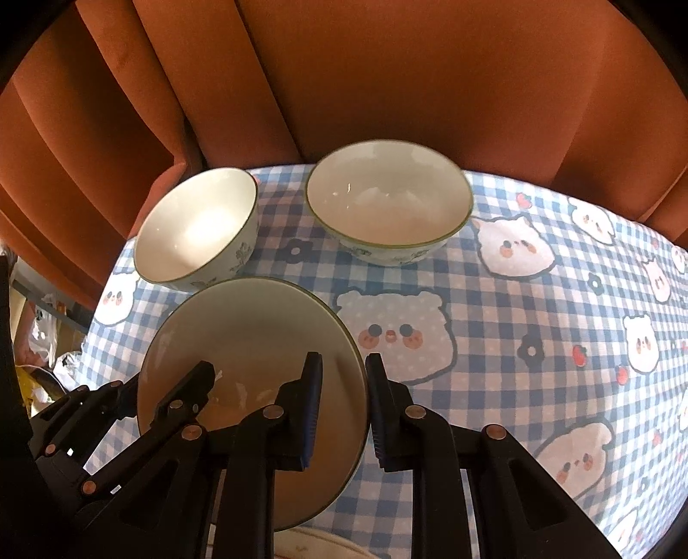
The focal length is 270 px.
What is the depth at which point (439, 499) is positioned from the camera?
4.3cm

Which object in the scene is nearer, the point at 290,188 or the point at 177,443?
the point at 177,443

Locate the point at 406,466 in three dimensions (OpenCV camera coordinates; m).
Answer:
(0.019, 0.050, 0.064)

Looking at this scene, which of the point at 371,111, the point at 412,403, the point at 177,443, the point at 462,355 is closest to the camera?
the point at 177,443

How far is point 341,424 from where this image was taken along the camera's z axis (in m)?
0.101

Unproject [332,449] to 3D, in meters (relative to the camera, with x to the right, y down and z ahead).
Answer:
(-0.004, 0.065, 0.098)

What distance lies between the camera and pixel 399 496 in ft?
0.477

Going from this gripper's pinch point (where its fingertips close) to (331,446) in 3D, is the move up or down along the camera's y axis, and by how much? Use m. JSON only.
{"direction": "down", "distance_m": 0.028}

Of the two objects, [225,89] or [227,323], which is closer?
[227,323]

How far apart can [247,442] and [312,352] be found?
54 millimetres

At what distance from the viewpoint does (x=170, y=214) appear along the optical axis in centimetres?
21.3

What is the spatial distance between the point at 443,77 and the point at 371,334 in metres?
0.251

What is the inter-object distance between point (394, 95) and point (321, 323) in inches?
9.40

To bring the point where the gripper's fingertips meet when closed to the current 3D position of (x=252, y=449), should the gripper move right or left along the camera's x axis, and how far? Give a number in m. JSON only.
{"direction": "left", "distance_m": 0.025}

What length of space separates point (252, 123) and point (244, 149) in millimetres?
45

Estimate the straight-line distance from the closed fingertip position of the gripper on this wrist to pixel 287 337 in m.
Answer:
0.032

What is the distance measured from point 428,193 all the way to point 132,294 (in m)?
0.340

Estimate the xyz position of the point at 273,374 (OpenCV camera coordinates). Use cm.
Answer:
(-3.9, 4.4, 14.1)

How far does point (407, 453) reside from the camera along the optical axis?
0.063m

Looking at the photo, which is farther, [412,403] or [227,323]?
[227,323]

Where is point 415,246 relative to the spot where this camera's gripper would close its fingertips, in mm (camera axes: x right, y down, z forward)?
(43, -66, 23)

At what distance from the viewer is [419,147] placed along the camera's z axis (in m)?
0.199

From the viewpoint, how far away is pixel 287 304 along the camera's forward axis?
0.126 meters

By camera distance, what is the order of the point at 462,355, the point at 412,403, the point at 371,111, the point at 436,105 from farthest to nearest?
1. the point at 371,111
2. the point at 436,105
3. the point at 462,355
4. the point at 412,403

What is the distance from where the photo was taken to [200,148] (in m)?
0.270

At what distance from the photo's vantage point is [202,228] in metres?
0.235

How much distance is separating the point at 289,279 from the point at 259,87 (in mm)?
202
